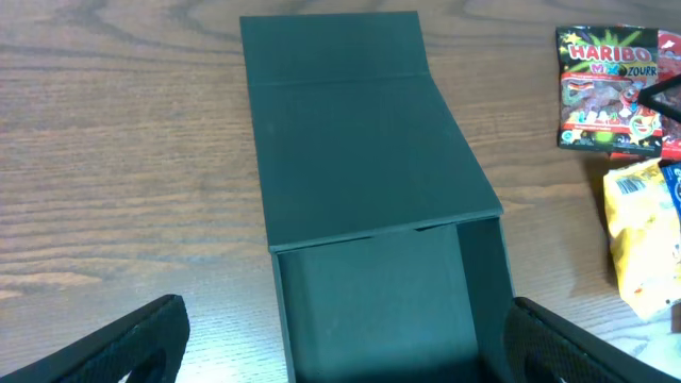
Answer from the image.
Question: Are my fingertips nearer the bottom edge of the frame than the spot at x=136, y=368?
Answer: no

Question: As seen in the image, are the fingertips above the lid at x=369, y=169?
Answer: no

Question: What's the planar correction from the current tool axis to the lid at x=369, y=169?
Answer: 2.4 cm right / 4.3 cm down

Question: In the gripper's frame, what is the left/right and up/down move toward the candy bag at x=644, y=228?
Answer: 32.7 cm right / 12.6 cm down

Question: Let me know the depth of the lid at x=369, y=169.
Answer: 30.2 cm

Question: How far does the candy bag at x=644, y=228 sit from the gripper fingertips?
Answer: 42.8 cm

